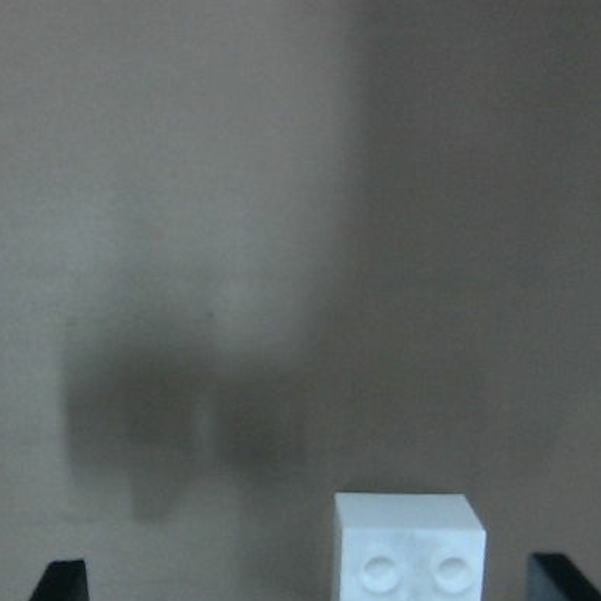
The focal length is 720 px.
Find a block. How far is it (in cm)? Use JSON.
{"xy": [409, 597], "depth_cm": 15.9}
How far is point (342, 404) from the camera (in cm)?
17.4
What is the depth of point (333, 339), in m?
0.17
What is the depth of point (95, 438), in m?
0.18
